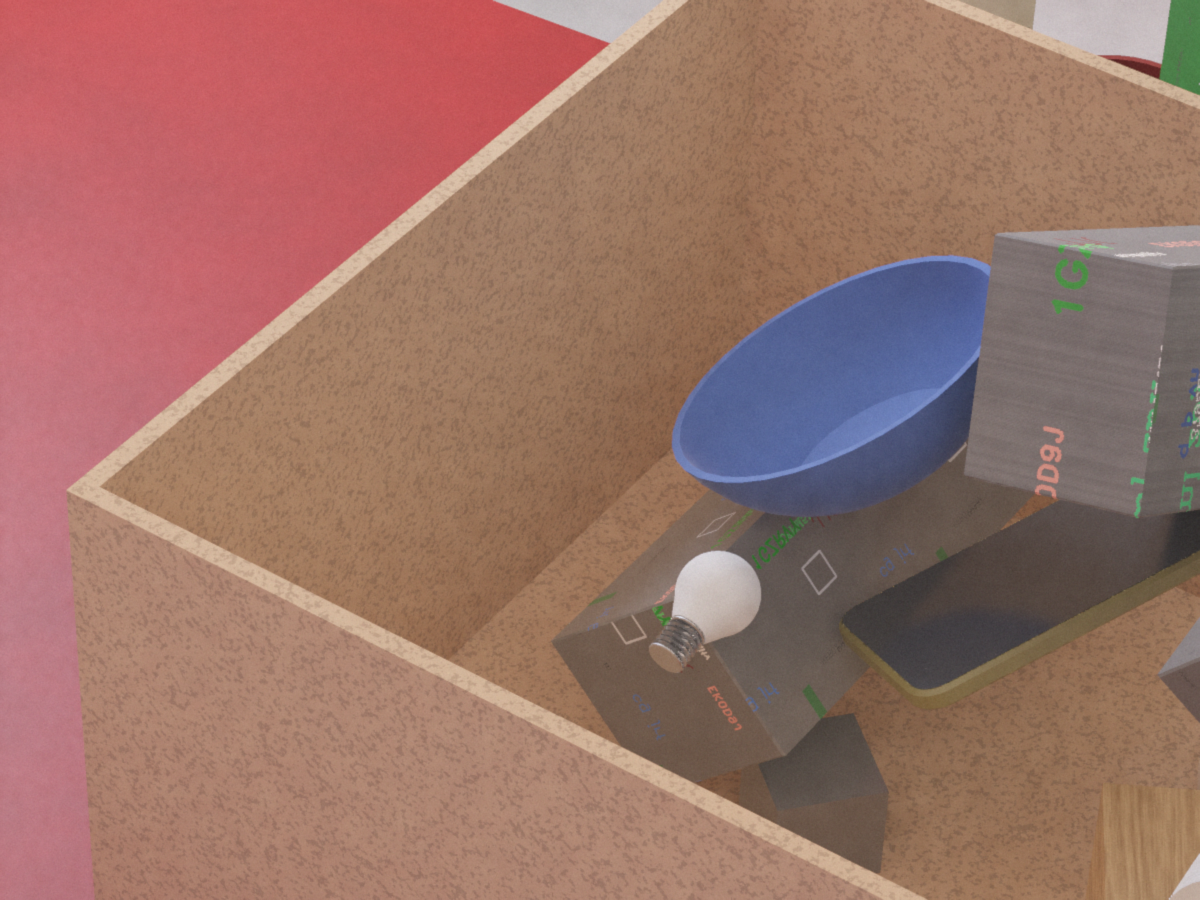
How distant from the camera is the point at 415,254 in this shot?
1.43 meters

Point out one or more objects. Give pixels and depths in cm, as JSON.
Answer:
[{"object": "box", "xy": [1092, 369], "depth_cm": 133.3}, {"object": "bowl", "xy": [842, 392], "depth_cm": 149.2}]

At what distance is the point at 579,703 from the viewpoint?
61.24 inches

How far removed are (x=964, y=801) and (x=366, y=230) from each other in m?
0.41

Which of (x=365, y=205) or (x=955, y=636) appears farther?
(x=365, y=205)

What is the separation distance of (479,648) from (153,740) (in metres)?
0.24

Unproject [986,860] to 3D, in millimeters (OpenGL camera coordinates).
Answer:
(138, -146, -1500)

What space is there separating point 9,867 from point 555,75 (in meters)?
0.53

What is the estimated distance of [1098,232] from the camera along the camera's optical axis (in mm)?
1389

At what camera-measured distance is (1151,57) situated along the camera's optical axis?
300.0 cm

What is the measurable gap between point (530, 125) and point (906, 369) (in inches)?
6.25

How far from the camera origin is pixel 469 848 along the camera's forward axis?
50.67 inches

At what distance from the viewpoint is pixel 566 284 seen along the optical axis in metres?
1.53

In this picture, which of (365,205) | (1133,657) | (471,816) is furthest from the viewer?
(365,205)

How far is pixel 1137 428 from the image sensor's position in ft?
4.34

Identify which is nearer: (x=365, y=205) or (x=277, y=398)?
(x=277, y=398)

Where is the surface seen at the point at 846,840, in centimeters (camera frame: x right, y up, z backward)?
(8.7, -13.7, -147.8)

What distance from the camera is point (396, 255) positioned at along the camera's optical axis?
1414 mm
